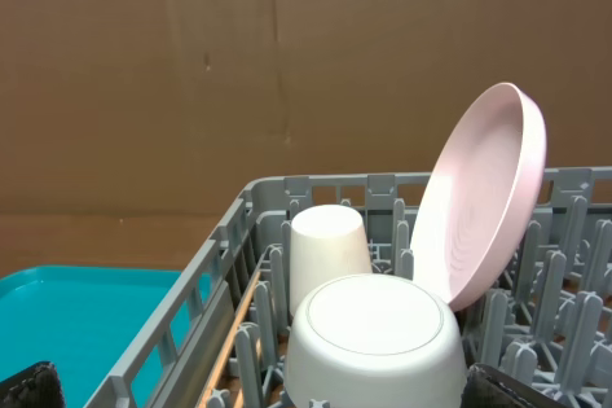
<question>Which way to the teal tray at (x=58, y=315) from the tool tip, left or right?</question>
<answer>Left</answer>
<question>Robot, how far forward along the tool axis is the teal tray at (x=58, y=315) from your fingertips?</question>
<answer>31.1 centimeters</answer>
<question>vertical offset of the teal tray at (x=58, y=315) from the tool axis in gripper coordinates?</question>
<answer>Down: 20.7 centimeters</answer>
